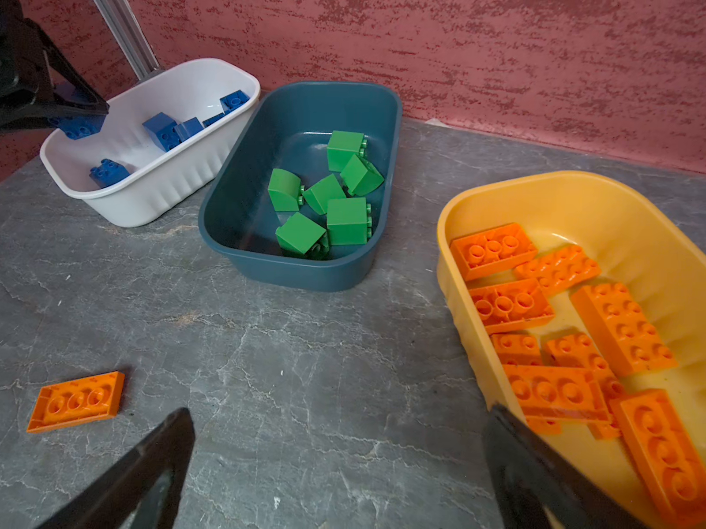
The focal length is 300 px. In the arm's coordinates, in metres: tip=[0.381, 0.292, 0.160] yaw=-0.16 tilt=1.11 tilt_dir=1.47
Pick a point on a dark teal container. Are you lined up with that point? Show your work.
Dark teal container: pixel (296, 274)
Going straight down, the gripper lands at: (355, 461)
Gap right in the image ≈ -0.039 m
Gap up in the image ≈ 0.118 m
Image right, in the arm's axes = (cos(yaw), sin(yaw)) = (cos(-0.16), sin(-0.16)) = (0.987, -0.159)
Image up, in the arm's axes = (-sin(yaw), cos(yaw)) = (0.159, 0.987)
Move = gap right * image right + gap up * image up = -0.039 * (0.987, -0.159) + 0.118 * (0.159, 0.987) = (-0.020, 0.123) m
Target = tip + move = (0.381, 0.292) + (-0.020, 0.123) = (0.361, 0.415) m
Length of the move = sqrt((-0.020)^2 + 0.123^2) = 0.125 m
Lined up (within 0.02 m)? 0.125 >= 0.02, so no
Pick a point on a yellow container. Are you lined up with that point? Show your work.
Yellow container: pixel (558, 192)
Going straight down, the gripper lands at: (355, 461)
Gap right in the image ≈ 0.187 m
Gap up in the image ≈ 0.176 m
Image right, in the arm's axes = (cos(yaw), sin(yaw)) = (cos(-0.16), sin(-0.16)) = (0.987, -0.159)
Image up, in the arm's axes = (-sin(yaw), cos(yaw)) = (0.159, 0.987)
Move = gap right * image right + gap up * image up = 0.187 * (0.987, -0.159) + 0.176 * (0.159, 0.987) = (0.213, 0.144) m
Target = tip + move = (0.381, 0.292) + (0.213, 0.144) = (0.594, 0.436) m
Length of the move = sqrt(0.213^2 + 0.144^2) = 0.257 m
Lined up (within 0.02 m)? 0.257 >= 0.02, so no
